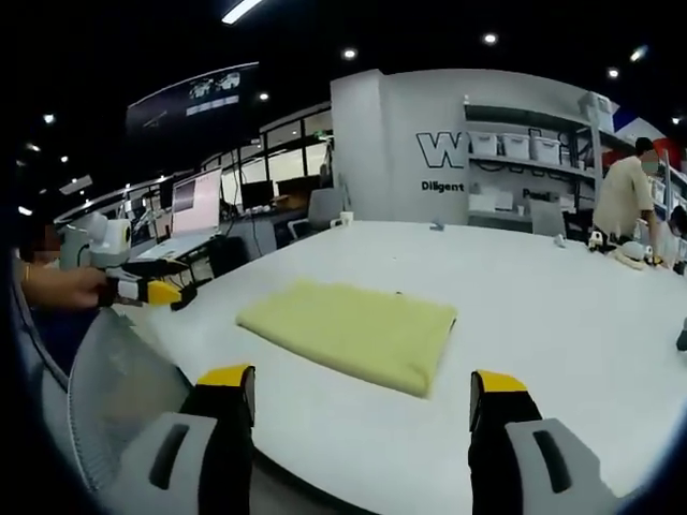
- What's the camera's distance to point (278, 186) in centimetres? Leave out the unit.
= 395
- farther from camera: point (528, 299) or point (465, 104)?
= point (465, 104)
- Taking point (208, 337) as the reference, how far behind it is point (395, 138) in depth in centimetres? Leave out the unit.
= 224
- Could you estimate how far point (464, 330) is from the camera in centimetres? Leave out the unit.
= 33
- What's the z-distance of point (188, 336) from the camera in centimetres? Leave out the unit.
= 36
- Distance, point (528, 299) to point (464, 330) in centimetres? Leave out the unit.
= 20
- What's the spatial distance between point (465, 104) and point (208, 337) in centimetres? Leave out the unit.
= 256
